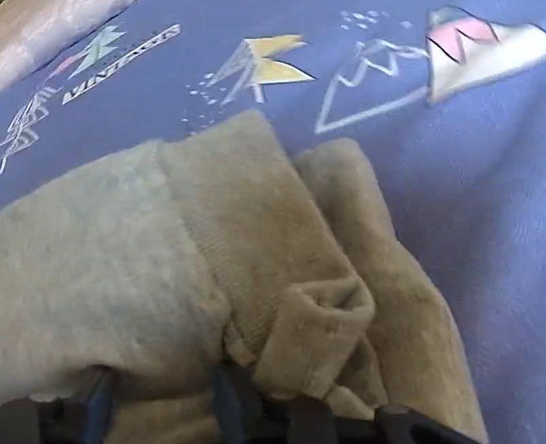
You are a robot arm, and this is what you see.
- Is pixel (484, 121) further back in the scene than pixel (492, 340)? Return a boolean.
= true
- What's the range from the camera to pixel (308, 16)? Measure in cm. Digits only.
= 41.3
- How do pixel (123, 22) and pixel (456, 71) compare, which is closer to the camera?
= pixel (456, 71)
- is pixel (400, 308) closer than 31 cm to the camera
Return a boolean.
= true
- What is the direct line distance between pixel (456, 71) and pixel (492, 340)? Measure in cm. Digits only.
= 16.6
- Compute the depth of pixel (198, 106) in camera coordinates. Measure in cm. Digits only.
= 38.9
